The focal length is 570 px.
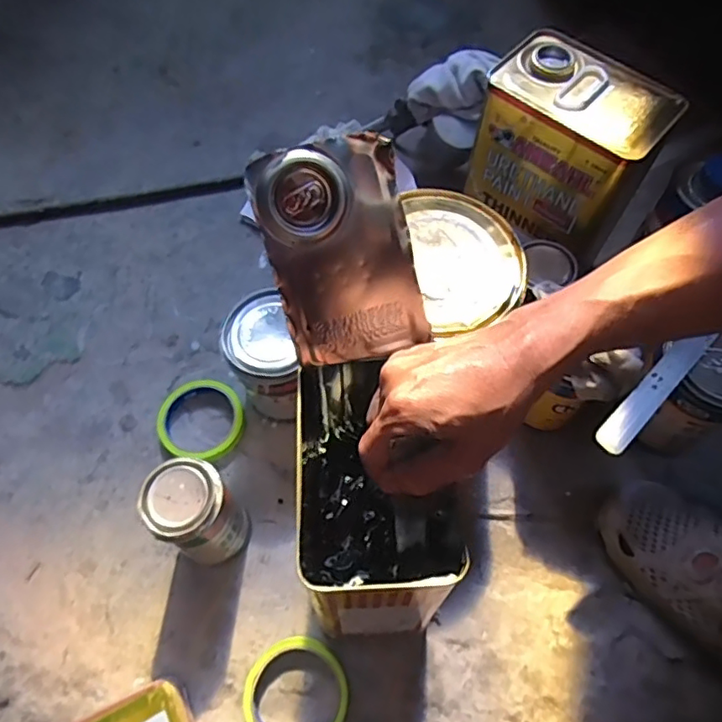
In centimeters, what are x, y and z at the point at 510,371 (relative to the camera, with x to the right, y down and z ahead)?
(8.4, 0.6, 32.2)

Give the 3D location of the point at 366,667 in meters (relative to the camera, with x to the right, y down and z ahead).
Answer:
(0.005, 0.293, 0.548)

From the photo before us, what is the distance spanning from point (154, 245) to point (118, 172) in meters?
0.163

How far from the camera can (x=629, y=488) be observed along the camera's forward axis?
60.2 centimetres

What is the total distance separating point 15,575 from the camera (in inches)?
23.75

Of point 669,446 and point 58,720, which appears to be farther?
point 669,446

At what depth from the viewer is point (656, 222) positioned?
0.590 m

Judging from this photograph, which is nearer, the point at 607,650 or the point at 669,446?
the point at 607,650

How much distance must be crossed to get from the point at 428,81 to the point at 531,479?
0.487 metres

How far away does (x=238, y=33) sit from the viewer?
3.388 feet

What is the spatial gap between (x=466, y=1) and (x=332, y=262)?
0.852m

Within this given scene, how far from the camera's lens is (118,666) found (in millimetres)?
562

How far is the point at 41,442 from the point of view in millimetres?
674

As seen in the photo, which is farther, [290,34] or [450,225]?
[290,34]

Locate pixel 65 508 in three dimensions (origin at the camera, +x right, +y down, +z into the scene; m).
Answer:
(-0.328, 0.164, 0.636)

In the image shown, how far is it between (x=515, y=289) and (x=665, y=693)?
40.2cm

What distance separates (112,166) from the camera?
34.88 inches

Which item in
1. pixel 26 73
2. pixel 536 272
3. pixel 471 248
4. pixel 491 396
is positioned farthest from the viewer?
pixel 26 73

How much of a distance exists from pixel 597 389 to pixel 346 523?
0.903 ft

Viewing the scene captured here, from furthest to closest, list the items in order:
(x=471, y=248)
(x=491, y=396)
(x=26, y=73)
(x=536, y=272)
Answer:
(x=26, y=73) > (x=536, y=272) > (x=471, y=248) > (x=491, y=396)

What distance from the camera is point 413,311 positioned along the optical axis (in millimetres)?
419

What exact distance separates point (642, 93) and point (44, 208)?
79.1 centimetres

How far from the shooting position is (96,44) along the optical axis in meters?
1.056
